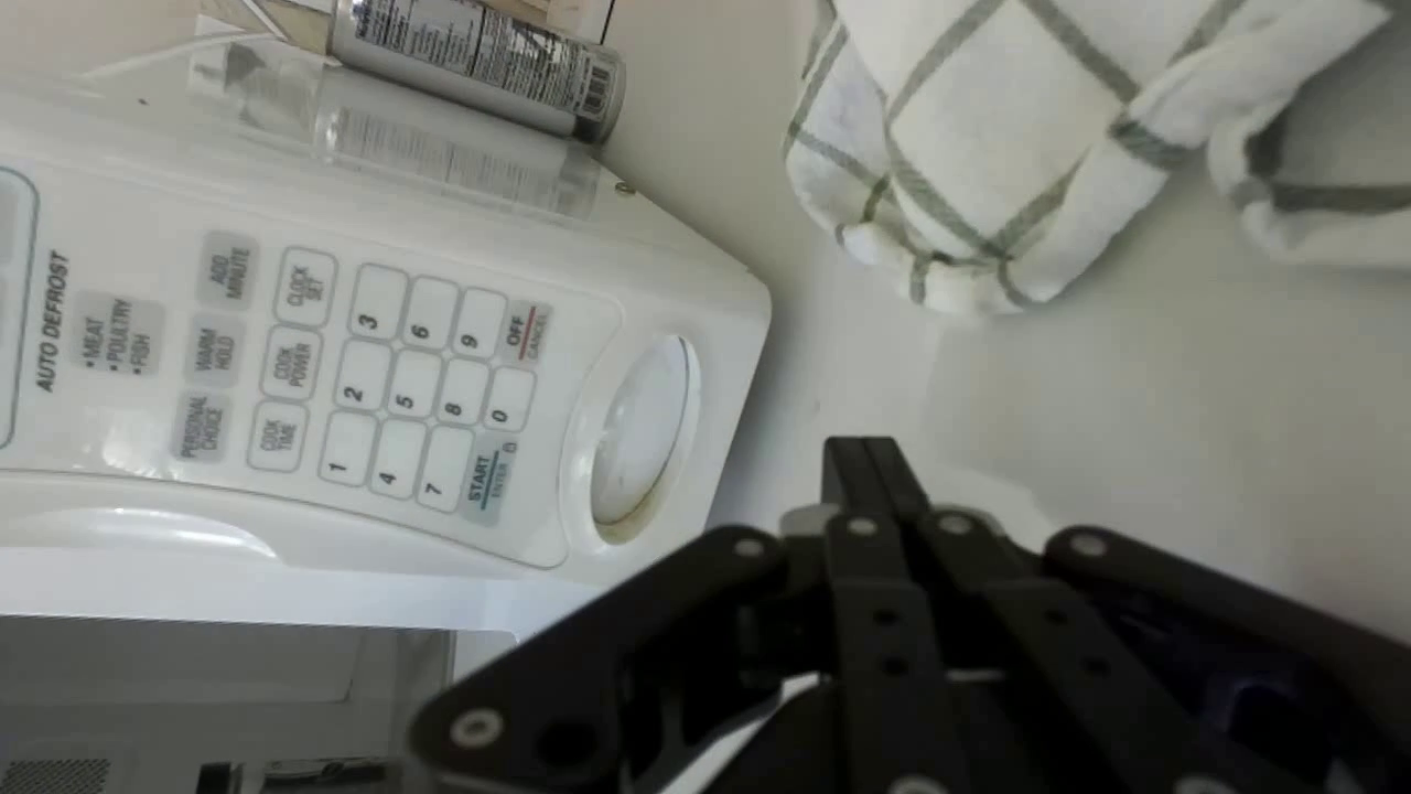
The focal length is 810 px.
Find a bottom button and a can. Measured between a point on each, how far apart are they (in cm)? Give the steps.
Bottom button: pixel (349, 437), depth ≈ 20.7 cm
Can: pixel (448, 47), depth ≈ 46.5 cm
Gap in the image plane ≈ 22.0 cm
Depth gap = 46.5 - 20.7 = 25.8 cm
Total distance = √(gap in the image plane² + depth gap²) = √(22.0² + 25.8²) = 33.9 cm
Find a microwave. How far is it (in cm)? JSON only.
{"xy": [379, 349], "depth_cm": 20.3}
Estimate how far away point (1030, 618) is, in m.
0.095
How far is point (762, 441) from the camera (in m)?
0.273
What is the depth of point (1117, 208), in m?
0.150
